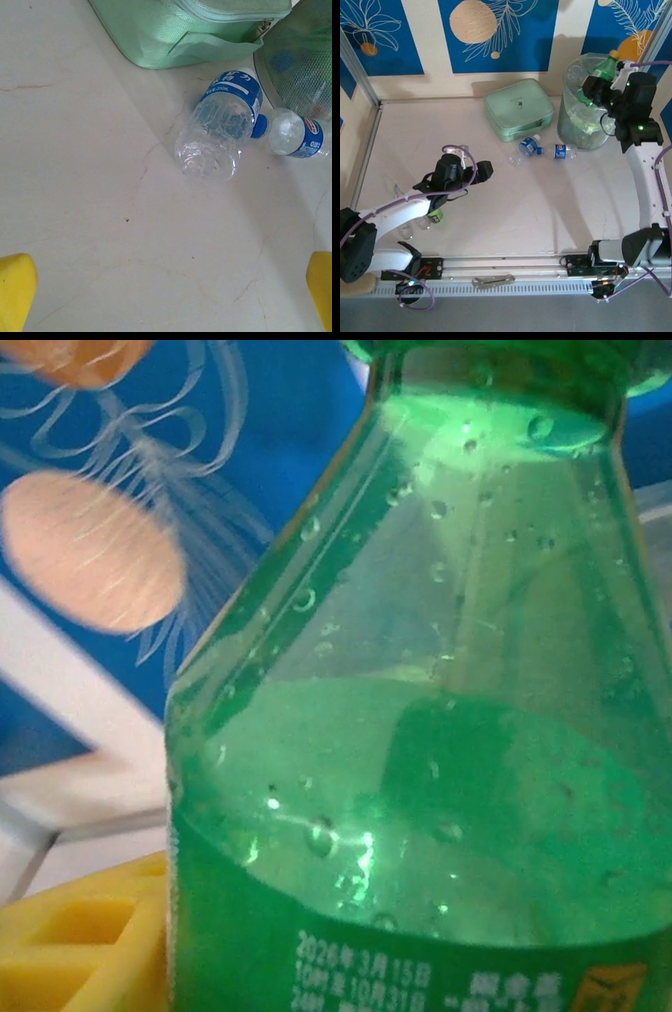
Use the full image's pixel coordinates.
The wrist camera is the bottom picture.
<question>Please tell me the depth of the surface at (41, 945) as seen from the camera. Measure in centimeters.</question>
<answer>About 6.3 centimeters</answer>
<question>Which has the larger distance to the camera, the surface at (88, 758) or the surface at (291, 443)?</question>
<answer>The surface at (88, 758)</answer>
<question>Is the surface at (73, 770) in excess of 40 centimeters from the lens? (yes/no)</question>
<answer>Yes</answer>
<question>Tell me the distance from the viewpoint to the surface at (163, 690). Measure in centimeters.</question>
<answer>About 64.3 centimeters</answer>
